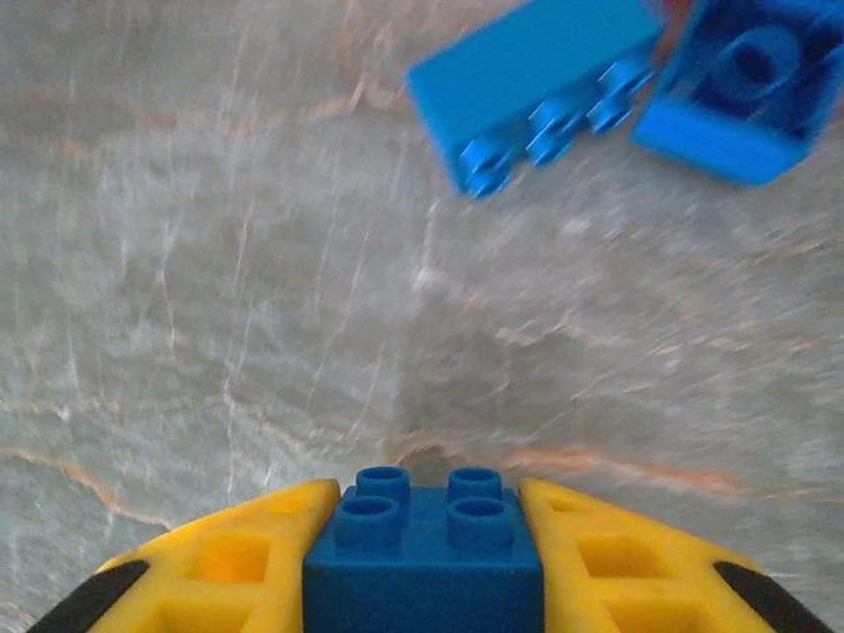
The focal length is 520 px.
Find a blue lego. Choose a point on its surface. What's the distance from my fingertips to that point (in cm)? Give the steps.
Where the fingertips would meet: pixel (429, 506), depth ≈ 9.3 cm
Blue lego: pixel (409, 559), depth ≈ 6.9 cm
Forward = object depth - fingertip depth = 6.9 - 9.3 = -2.4 cm
Right of the fingertips ≈ -0.3 cm
Down from the fingertips ≈ -0.2 cm
Distance = sqrt(forward^2 + right^2 + down^2) = sqrt((-2.4)^2 + (-0.3)^2 + (-0.2)^2) = 2.4 cm
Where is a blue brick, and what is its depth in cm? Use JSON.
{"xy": [748, 86], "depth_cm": 10.5}
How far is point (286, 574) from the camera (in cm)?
6.2
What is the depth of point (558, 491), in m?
0.09
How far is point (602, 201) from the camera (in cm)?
12.7
